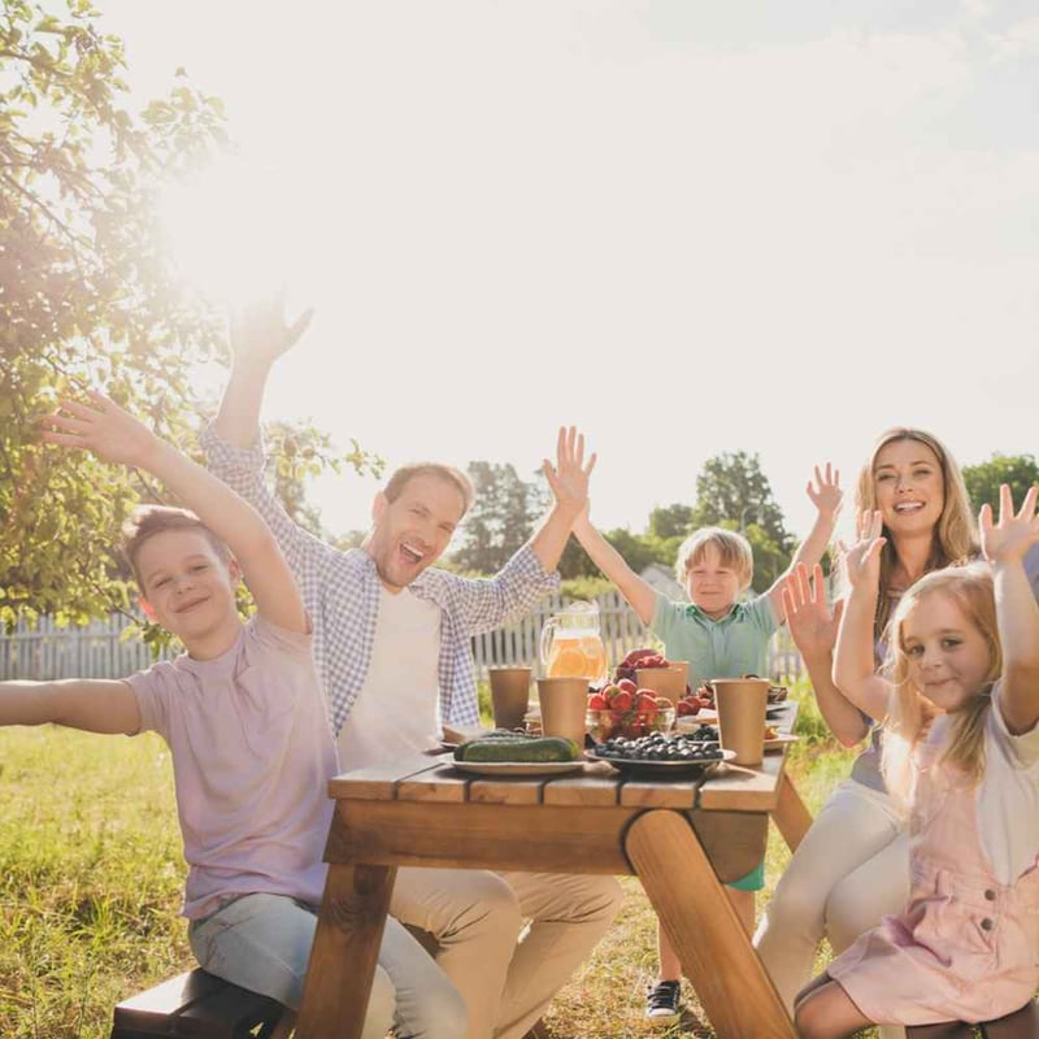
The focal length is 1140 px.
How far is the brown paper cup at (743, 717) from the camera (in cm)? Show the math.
Opposite edges: (744, 677), (741, 766)
Actual size ≈ 17.4 cm
Size in the image = sqrt((744 - 741)^2 + (766 - 677)^2) = 89 px
Depth = focal length * actual size / size in the image = 1140 * 17.4 / 89 = 222.9 cm
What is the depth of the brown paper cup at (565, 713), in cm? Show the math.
Opposite edges: (578, 678), (579, 747)
Actual size ≈ 14.2 cm
Size in the image = sqrt((579 - 578)^2 + (747 - 678)^2) = 69 px
Depth = focal length * actual size / size in the image = 1140 * 14.2 / 69 = 234.6 cm
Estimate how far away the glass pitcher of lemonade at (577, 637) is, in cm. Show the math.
Opposite edges: (589, 602), (589, 683)
Actual size ≈ 22.2 cm
Size in the image = 683 - 602 = 81 px
Depth = focal length * actual size / size in the image = 1140 * 22.2 / 81 = 312.4 cm
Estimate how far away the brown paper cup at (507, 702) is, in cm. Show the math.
Opposite edges: (509, 666), (509, 730)
Actual size ≈ 15.7 cm
Size in the image = 730 - 666 = 64 px
Depth = focal length * actual size / size in the image = 1140 * 15.7 / 64 = 279.7 cm
